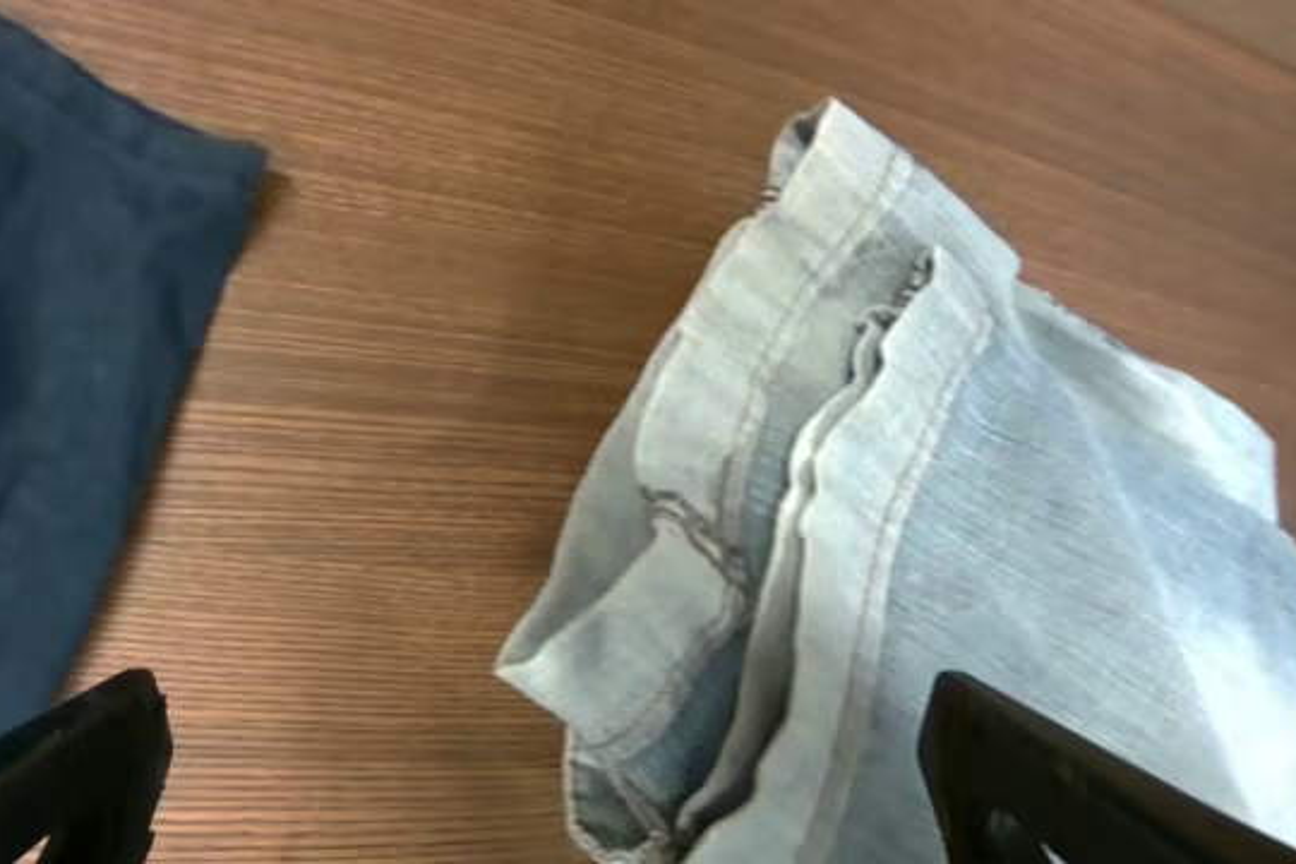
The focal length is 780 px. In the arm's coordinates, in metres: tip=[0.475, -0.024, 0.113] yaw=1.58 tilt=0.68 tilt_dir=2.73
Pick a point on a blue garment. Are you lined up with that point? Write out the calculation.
Blue garment: pixel (18, 217)
Going straight down, the gripper lands at: (404, 623)
Gap right in the picture ≈ -0.098 m
Gap up in the picture ≈ 0.099 m
Picture right, in the arm's axes = (cos(yaw), sin(yaw)) = (cos(1.58), sin(1.58)) = (-0.009, 1.000)
Picture up, in the arm's axes = (-sin(yaw), cos(yaw)) = (-1.000, -0.009)
Move = gap right × picture right + gap up × picture up = -0.098 × (-0.009, 1.000) + 0.099 × (-1.000, -0.009) = (-0.098, -0.099) m
Target = tip + move = (0.475, -0.024) + (-0.098, -0.099) = (0.377, -0.123) m
Length of the move = √((-0.098)² + (-0.099)²) = 0.139 m
Lined up (within 0.02 m)? 0.139 ≥ 0.02, so no
